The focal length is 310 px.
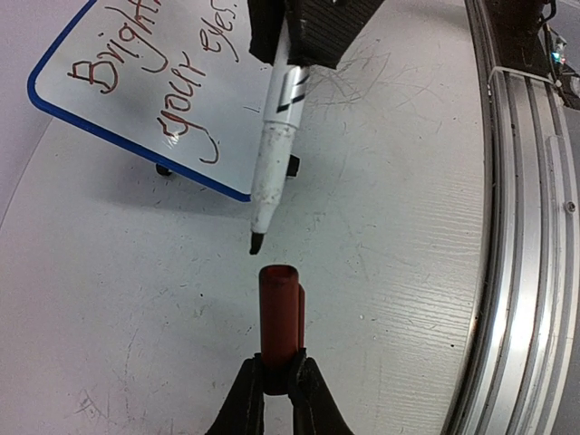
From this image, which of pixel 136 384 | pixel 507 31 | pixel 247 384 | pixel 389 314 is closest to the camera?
pixel 247 384

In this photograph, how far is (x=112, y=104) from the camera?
0.186 m

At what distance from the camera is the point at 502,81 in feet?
0.902

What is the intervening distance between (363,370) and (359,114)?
0.248 meters

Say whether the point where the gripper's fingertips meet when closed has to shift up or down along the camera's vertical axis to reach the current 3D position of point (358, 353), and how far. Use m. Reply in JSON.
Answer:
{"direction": "down", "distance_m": 0.063}

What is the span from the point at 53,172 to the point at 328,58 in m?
0.511

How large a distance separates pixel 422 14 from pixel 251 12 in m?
0.418

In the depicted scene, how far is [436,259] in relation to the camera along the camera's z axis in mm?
240

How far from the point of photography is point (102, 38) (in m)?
0.181

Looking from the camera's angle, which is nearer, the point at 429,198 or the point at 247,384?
the point at 247,384

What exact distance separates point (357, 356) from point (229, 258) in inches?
5.65

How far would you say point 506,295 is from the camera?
20.5 centimetres

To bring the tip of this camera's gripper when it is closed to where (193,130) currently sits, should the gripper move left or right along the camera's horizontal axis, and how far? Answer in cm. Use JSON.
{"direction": "left", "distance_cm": 6.8}

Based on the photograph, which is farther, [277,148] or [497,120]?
[497,120]

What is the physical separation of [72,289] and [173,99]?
27.1 centimetres

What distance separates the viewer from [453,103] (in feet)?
0.956

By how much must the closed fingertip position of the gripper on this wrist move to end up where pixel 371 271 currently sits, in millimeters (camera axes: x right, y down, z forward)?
(75, -2, 156)

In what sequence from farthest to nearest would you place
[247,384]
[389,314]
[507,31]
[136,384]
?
[507,31] → [136,384] → [389,314] → [247,384]

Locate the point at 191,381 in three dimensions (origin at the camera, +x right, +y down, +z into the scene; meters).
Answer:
(-0.083, 0.155, 0.247)

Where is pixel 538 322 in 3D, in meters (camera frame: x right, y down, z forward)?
(0.217, 0.093, 0.187)

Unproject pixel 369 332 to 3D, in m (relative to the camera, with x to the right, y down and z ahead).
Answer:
(0.071, 0.098, 0.232)

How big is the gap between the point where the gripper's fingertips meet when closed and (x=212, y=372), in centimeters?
18.9

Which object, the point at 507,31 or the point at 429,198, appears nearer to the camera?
the point at 429,198

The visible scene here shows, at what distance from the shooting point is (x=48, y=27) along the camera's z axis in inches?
16.84

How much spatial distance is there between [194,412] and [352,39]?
0.299m

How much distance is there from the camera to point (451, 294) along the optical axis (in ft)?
0.741

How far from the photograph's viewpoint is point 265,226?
81 mm
